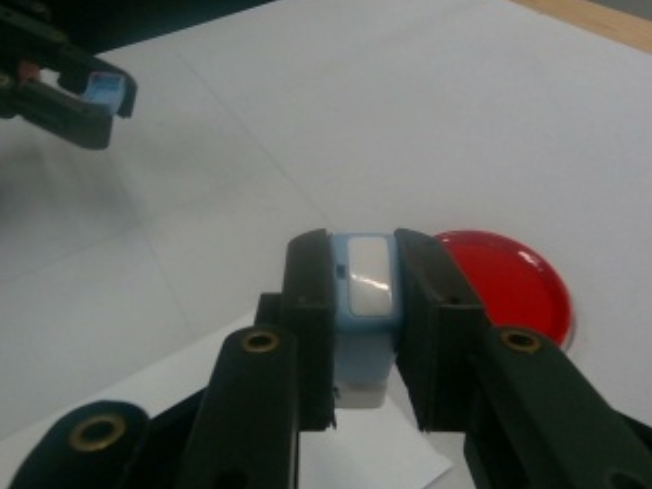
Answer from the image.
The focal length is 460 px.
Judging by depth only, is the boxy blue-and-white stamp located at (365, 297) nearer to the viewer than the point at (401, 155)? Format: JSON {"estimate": true}
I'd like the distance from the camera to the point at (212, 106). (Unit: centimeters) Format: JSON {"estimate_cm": 34.9}
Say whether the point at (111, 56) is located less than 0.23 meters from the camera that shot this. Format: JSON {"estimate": false}
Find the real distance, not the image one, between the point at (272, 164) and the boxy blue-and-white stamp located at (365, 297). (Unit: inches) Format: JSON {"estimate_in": 8.7}
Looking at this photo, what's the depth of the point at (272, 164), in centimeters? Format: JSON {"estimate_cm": 29.7}
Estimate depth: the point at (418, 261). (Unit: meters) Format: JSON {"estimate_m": 0.089}
